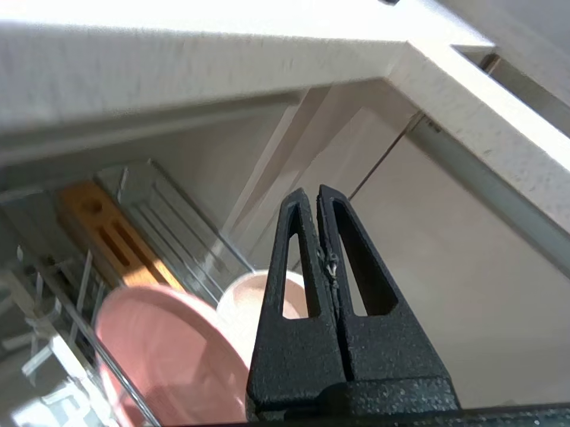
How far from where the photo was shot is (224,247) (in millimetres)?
477

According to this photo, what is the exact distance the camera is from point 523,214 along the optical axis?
13.23 inches

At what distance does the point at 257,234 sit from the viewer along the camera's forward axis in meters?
0.510

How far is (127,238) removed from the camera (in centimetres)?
41.7

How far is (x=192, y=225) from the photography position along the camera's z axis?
48.5 centimetres

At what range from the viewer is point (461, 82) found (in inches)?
11.86

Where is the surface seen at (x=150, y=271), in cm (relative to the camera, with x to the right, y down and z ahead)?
(-13.9, 6.0, 40.4)

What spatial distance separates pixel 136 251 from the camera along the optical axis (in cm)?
40.8

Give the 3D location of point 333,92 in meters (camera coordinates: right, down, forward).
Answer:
(0.050, -0.124, 0.398)

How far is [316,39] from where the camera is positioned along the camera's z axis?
8.38 inches

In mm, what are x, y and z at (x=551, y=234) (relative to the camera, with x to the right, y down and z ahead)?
(230, 18, 329)

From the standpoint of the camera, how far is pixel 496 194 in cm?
34.4
